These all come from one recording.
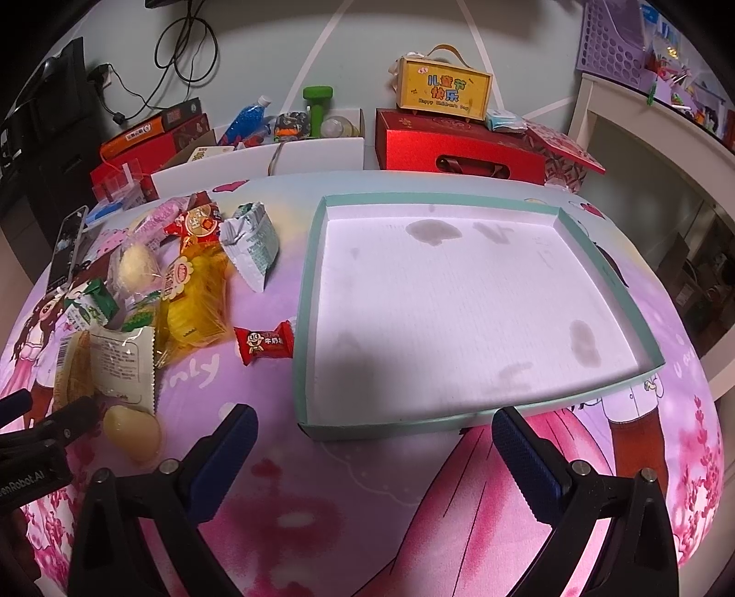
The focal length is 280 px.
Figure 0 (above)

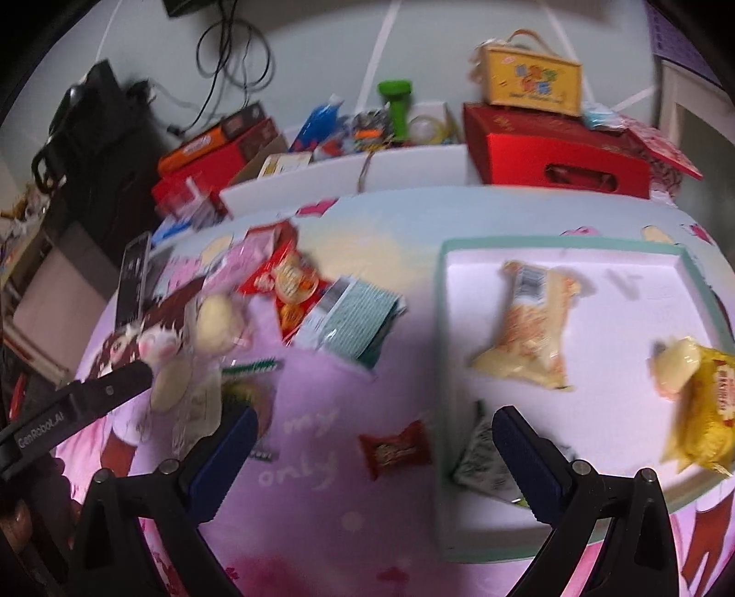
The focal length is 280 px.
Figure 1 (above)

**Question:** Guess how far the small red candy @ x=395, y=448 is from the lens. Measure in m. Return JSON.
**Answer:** {"estimate_m": 0.152}

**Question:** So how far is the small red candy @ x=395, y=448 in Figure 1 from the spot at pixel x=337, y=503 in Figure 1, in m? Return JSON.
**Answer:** {"estimate_m": 0.054}

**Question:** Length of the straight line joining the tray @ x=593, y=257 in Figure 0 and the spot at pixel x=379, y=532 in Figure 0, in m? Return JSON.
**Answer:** {"estimate_m": 0.318}

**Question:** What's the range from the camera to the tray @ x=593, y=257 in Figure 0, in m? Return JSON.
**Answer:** {"estimate_m": 0.232}

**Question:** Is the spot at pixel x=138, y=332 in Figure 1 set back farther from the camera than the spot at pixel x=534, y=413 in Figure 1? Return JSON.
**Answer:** {"estimate": true}

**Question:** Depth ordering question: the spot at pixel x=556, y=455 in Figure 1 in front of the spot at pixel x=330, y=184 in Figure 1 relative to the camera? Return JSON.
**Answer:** {"estimate": true}

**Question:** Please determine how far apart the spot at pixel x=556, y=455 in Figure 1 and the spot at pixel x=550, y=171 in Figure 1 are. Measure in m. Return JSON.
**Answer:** {"estimate_m": 0.428}

